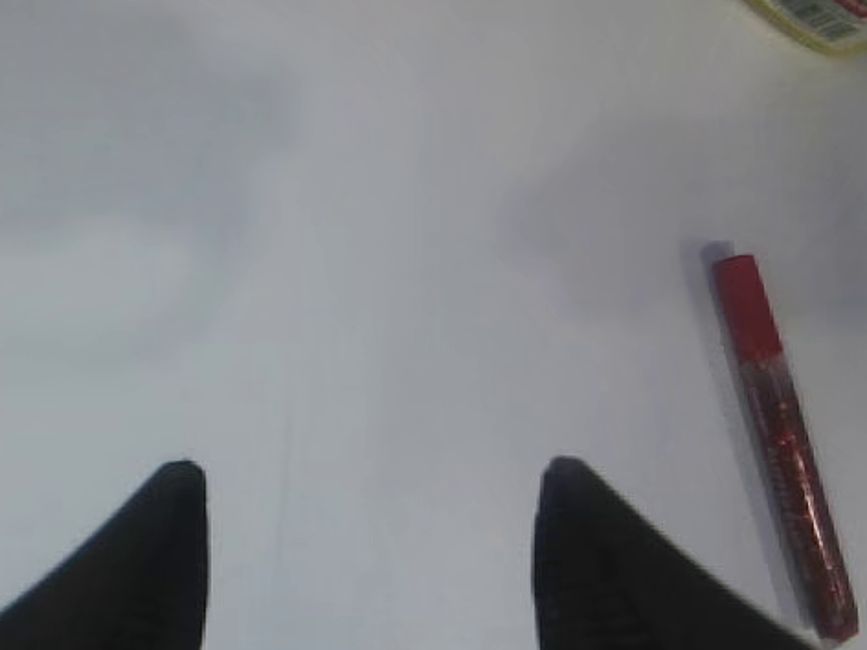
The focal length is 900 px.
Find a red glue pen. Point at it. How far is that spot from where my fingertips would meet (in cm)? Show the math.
Where the fingertips would meet: pixel (374, 521), depth ≈ 12.0 cm
Red glue pen: pixel (781, 436), depth ≈ 28.5 cm
Ahead = object depth - fingertip depth = 28.5 - 12.0 = 16.5 cm
Right of the fingertips ≈ 13.0 cm
Down from the fingertips ≈ 1.6 cm
Total distance = √(ahead² + right² + down²) = √(16.5² + 13.0² + 1.6²) = 21.1 cm
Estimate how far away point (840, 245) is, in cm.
30.1
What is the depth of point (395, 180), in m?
0.284
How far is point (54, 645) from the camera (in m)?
0.076
